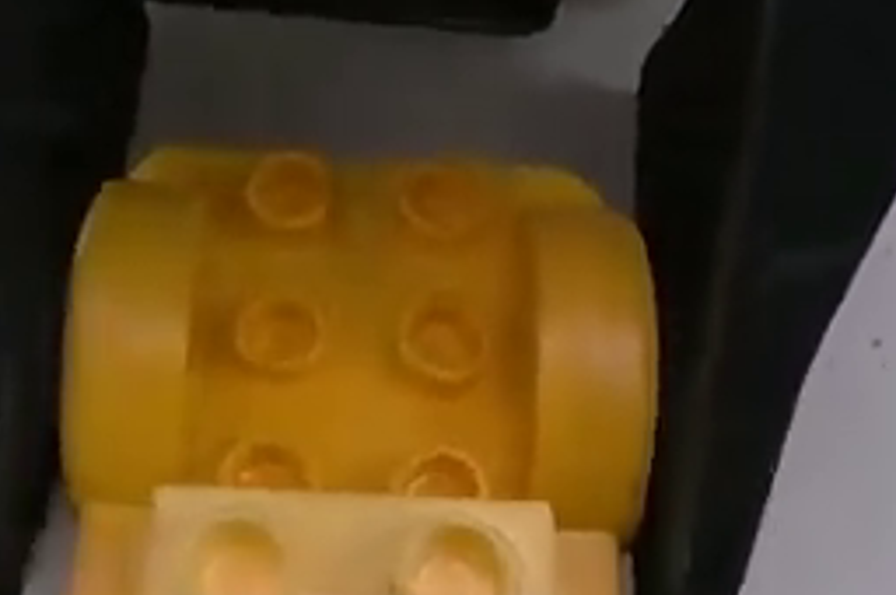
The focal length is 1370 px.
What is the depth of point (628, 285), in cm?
13.1
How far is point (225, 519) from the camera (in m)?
0.108
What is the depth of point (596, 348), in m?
0.129
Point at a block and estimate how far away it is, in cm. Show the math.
Location: (292, 316)
Edge pixels: (66, 319), (653, 357)
Size in the image = sqrt((653 - 66)**2 + (357 - 319)**2) = 588 px
Real size ~ 5.5 cm
Depth = focal length * real size / size in the image = 1370 * 5.5 / 588 = 12.8 cm
